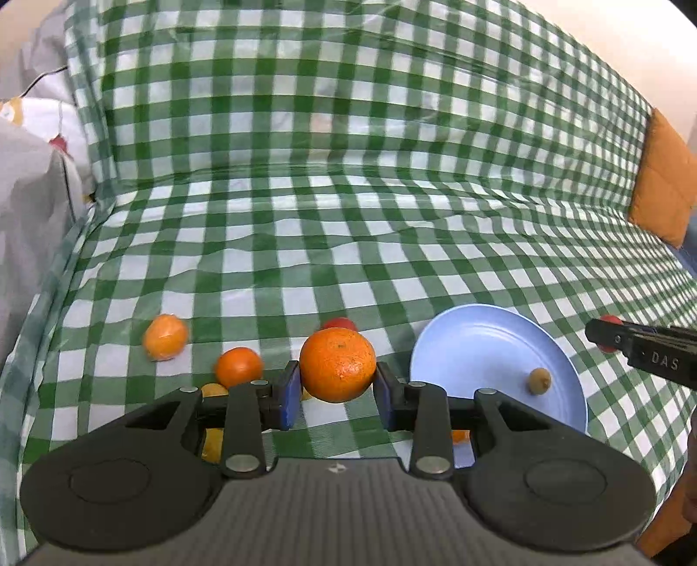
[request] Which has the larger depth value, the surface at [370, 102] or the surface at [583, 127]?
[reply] surface at [583, 127]
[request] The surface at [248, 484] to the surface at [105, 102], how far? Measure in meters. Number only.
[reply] 0.519
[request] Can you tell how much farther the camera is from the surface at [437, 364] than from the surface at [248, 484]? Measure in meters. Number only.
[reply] 0.235
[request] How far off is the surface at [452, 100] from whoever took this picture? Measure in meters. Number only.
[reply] 0.480
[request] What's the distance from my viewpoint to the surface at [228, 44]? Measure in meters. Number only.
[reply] 0.340
